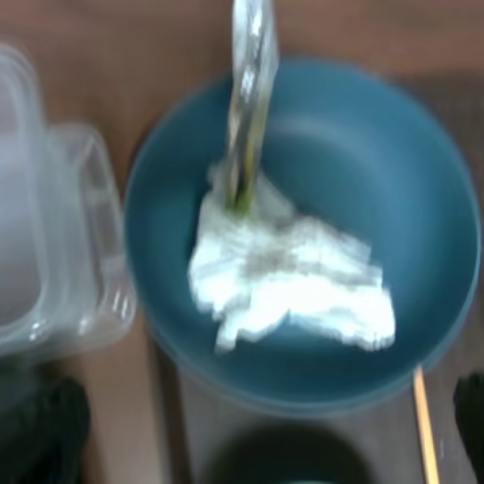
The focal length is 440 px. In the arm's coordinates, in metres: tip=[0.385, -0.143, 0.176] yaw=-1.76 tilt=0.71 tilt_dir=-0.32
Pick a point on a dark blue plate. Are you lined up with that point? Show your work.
Dark blue plate: at (362, 159)
Going straight down, the gripper lands at: (235, 370)
Offset right in the image: about 0.081 m
Offset up in the image: about 0.136 m
Image right, in the arm's axes = (cos(yaw), sin(yaw)) = (cos(-1.76), sin(-1.76)) = (-0.188, -0.982)
Image up, in the arm's axes = (-sin(yaw), cos(yaw)) = (0.982, -0.188)
Move = offset right * image right + offset up * image up = 0.081 * (-0.188, -0.982) + 0.136 * (0.982, -0.188) = (0.118, -0.105) m
New position = tip + move = (0.385, -0.143) + (0.118, -0.105) = (0.503, -0.248) m
Length of the move = sqrt(0.118^2 + (-0.105)^2) = 0.158 m
Lined up (within 0.02 m)? 0.158 >= 0.02, so no
